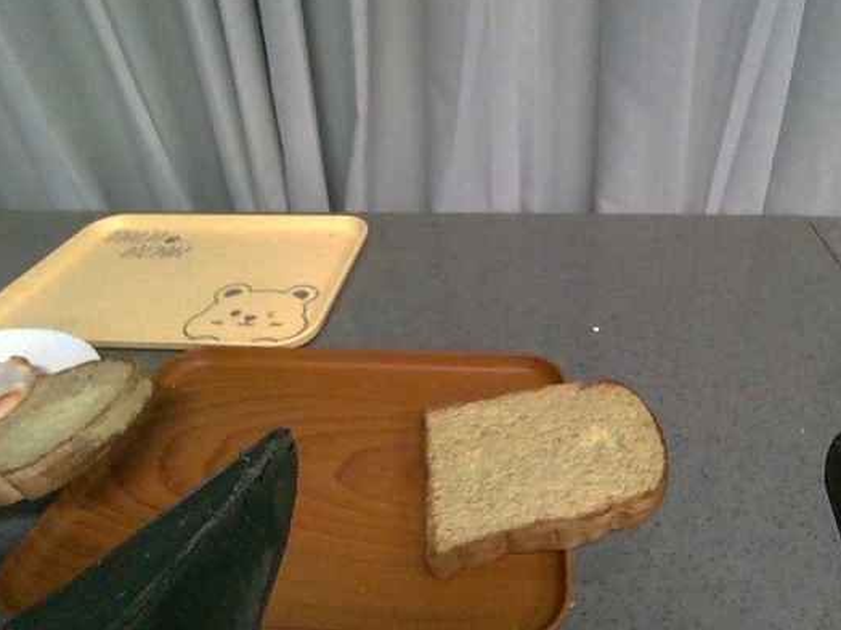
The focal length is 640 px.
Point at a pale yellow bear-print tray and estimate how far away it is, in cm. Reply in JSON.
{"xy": [180, 274], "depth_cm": 62.3}
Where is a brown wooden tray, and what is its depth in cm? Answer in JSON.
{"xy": [334, 460], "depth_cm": 41.9}
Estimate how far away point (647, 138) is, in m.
0.649
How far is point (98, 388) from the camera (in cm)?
37.9
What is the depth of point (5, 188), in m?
0.757
